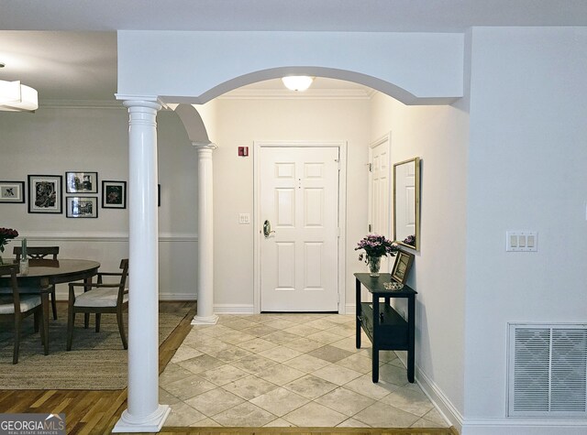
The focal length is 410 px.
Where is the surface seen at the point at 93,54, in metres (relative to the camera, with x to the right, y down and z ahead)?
(-1.73, -1.41, 3.54)

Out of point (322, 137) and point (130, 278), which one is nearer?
point (130, 278)

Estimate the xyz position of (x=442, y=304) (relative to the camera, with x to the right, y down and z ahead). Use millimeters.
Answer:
(981, 574, 2703)

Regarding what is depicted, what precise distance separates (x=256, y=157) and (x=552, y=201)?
321cm

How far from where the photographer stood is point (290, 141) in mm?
4848

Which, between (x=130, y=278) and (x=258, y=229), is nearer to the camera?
(x=130, y=278)

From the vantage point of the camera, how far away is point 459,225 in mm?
2469

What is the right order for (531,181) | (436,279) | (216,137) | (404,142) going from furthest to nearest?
(216,137) > (404,142) > (436,279) > (531,181)

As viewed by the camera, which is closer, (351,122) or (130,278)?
(130,278)

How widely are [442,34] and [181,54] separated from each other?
61.3 inches

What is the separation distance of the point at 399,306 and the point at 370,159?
188 centimetres

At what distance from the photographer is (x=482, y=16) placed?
2205 millimetres

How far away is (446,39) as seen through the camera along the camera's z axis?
8.00ft

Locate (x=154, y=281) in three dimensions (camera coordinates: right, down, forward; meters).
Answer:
(-0.86, 0.40, 2.54)

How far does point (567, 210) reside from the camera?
2352mm

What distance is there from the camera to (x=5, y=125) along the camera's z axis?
212 inches

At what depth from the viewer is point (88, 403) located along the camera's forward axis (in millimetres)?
2791

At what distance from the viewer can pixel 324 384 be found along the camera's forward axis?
10.1ft

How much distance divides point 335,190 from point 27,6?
11.3 ft

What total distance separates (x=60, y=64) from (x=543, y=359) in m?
4.52

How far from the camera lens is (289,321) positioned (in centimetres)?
466

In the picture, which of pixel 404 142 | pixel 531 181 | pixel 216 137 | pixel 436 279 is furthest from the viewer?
pixel 216 137

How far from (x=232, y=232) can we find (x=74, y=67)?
232 cm
